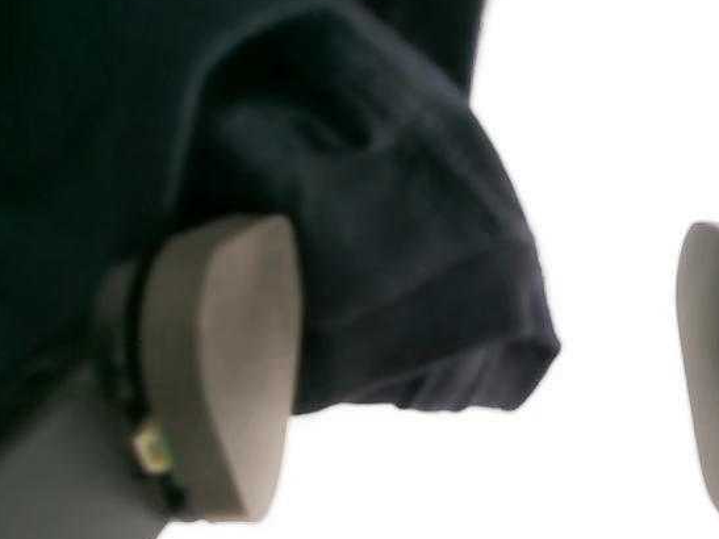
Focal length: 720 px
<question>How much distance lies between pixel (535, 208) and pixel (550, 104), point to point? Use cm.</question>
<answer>2.3 centimeters</answer>
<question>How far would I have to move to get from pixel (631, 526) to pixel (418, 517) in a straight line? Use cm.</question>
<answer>5.2 centimeters</answer>
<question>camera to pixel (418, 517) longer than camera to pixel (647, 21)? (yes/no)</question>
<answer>Yes</answer>
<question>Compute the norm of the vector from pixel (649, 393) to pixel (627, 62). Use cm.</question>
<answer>7.5 centimeters</answer>
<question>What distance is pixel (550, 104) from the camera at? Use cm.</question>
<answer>15.5 centimeters</answer>
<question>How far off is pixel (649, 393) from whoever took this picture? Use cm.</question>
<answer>16.0 centimeters</answer>
